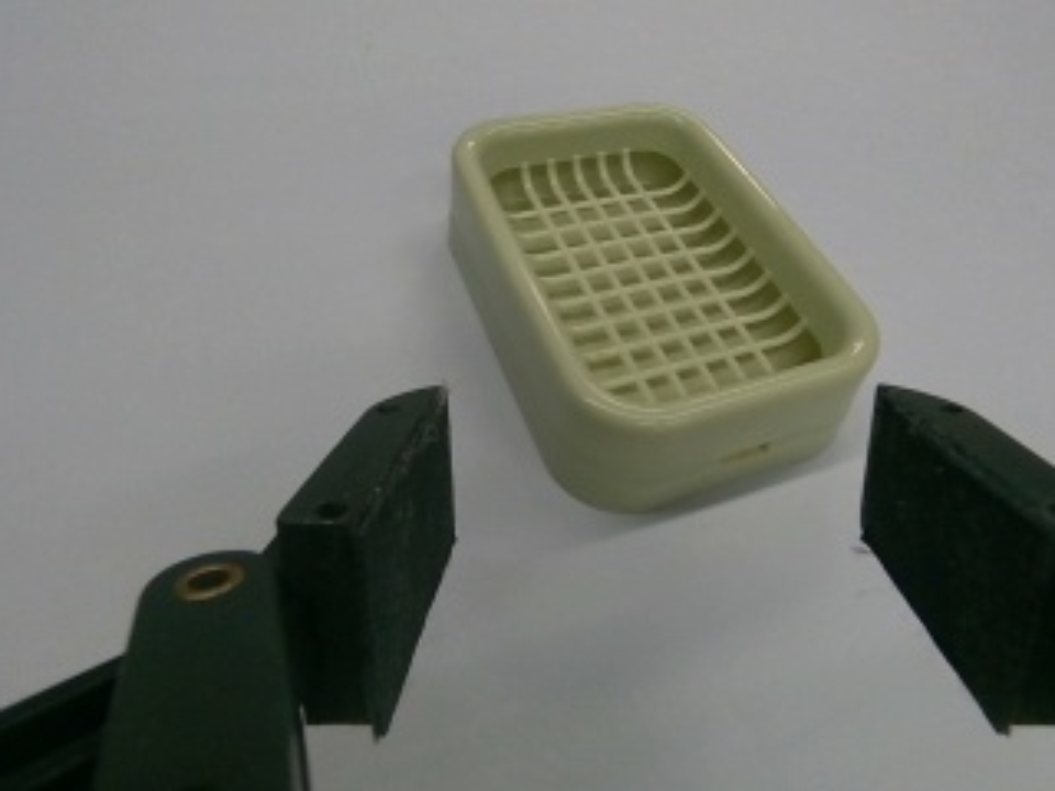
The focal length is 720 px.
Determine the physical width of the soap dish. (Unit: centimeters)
9
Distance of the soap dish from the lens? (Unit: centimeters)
20
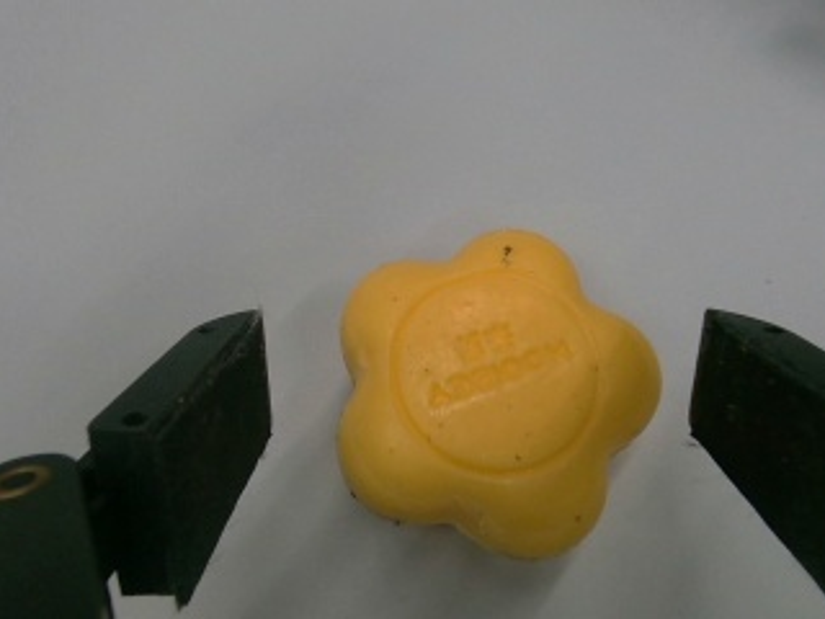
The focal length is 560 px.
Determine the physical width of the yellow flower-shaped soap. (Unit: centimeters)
6
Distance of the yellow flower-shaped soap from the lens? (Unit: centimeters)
10
